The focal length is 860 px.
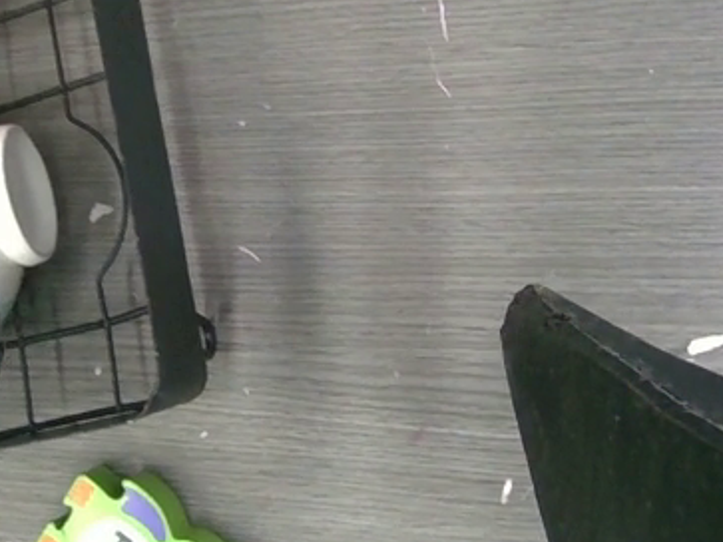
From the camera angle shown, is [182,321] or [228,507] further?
[228,507]

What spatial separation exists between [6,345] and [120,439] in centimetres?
5.7

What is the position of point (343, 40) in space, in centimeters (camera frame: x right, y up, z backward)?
(-0.7, 8.8, -32.5)

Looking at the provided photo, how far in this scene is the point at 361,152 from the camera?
1.059 feet

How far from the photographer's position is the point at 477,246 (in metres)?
0.316

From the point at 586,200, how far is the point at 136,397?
0.599 ft

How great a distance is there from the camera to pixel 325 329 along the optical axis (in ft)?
1.057

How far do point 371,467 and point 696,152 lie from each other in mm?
158

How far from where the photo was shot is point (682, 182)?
30.7 cm

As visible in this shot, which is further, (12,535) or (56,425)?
(12,535)

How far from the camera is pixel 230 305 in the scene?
0.327 meters

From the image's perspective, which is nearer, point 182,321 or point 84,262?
point 182,321

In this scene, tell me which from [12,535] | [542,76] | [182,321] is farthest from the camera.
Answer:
[12,535]

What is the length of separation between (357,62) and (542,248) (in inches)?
3.79

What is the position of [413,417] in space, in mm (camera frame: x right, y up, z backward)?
(17, -52, -317)

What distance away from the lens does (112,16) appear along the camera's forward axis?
27.6cm

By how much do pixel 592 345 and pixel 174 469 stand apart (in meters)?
0.244

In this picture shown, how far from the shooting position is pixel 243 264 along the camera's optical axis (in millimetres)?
327

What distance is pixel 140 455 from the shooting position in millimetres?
330

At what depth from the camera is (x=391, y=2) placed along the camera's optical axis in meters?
0.323

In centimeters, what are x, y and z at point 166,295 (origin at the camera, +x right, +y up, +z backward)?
(-6.4, -0.8, -27.7)

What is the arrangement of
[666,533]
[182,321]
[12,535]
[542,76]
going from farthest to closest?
1. [12,535]
2. [542,76]
3. [182,321]
4. [666,533]

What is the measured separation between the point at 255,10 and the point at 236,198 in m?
0.075
